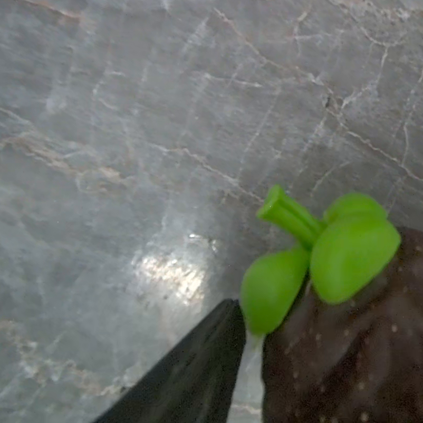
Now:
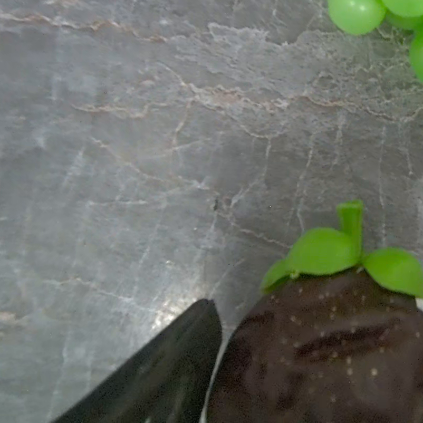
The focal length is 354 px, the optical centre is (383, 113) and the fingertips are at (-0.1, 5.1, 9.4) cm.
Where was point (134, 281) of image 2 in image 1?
[240, 162]
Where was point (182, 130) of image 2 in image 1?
[304, 20]
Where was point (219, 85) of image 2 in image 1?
out of view
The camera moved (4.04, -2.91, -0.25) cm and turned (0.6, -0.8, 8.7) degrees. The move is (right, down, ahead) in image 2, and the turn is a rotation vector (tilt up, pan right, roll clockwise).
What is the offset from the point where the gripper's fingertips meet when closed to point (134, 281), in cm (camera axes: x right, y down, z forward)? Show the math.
Match in image 1: (240, 162)
Lens distortion: small
Without the rotation = (240, 162) rotated by (-0.6, 0.8, -8.7) degrees = (255, 186)
Parallax in x = 255 - 134 = 121 px
Pixels from centre = 255 - 383 = -128 px
Depth = (focal length * move right - pixels from centre * move ahead) / parallax = (354 * 4.04 - (-128) * (-0.25)) / 121 = (1430.16 - 32) / 121 = 1398.16 / 121 = 11.6 cm
Right of the camera: about -8.2 cm
Down from the camera: about 5.1 cm
Offset = (right, down, depth) - fingertips = (-8.2, 5.1, 11.6) - (-0.1, 5.1, 9.4) = (-8.1, 0.0, 2.2) cm
Between the fingers? no
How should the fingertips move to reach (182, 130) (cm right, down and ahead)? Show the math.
Match in image 1: (304, 20)
Lens distortion: small
Without the rotation = (304, 20) rotated by (-0.6, 0.8, -8.7) degrees = (297, 37)
Parallax in x = 297 - 182 = 115 px
Pixels from centre = 297 - 383 = -86 px
Depth = (focal length * move right - pixels from centre * move ahead) / parallax = (354 * 4.04 - (-86) * (-0.25)) / 115 = (1430.16 - 21.5) / 115 = 1408.66 / 115 = 12.2 cm
Right of the camera = (x - centre x) * depth / focal length = (182 - 383) * 12.2 / 354 = -6.9 cm
Down from the camera = (y - centre y) * depth / focal length = (130 - 113) * 12.2 / 354 = 0.6 cm
Offset = (right, down, depth) - fingertips = (-6.9, 0.6, 12.2) - (-0.1, 5.1, 9.4) = (-6.8, -4.5, 2.8) cm
Between the fingers? no
